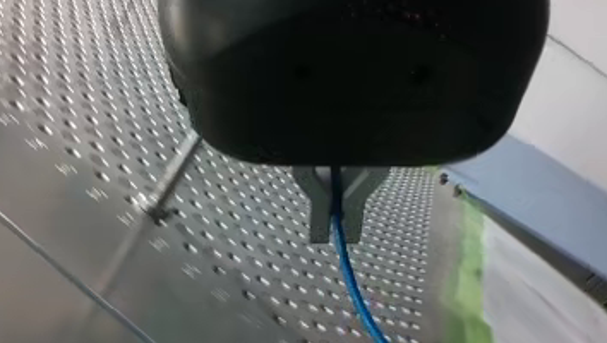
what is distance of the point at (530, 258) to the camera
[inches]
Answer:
30.3
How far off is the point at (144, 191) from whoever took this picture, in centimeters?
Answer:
28.9
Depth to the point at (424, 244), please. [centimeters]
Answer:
51.2
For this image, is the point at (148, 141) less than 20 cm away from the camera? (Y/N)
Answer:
N
